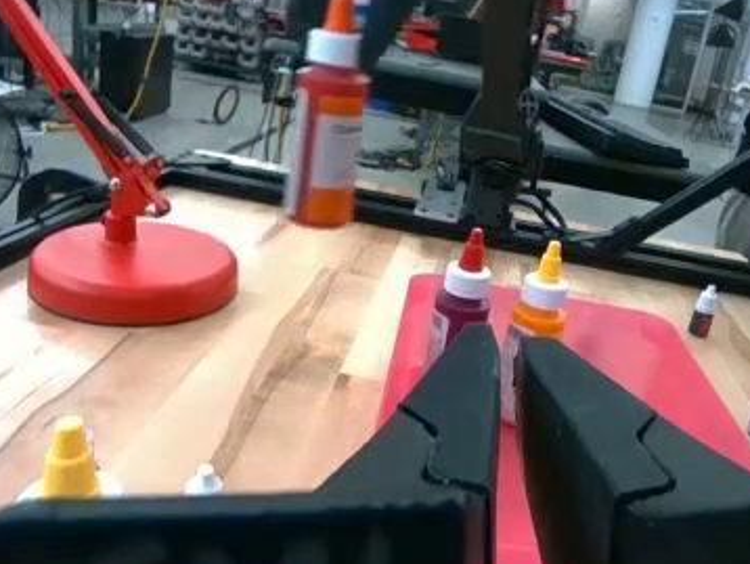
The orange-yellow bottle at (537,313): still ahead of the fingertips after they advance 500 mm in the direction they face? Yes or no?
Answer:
No
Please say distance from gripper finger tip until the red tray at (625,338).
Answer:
426 mm
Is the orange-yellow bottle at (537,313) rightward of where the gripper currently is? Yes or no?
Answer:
Yes
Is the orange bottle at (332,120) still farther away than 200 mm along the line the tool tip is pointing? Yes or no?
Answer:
Yes
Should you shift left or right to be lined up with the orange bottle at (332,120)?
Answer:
Left
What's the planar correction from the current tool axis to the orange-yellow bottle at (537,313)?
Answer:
Right by 42 mm, then down by 133 mm
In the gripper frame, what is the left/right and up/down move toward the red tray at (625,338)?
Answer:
Right by 120 mm, then down by 191 mm
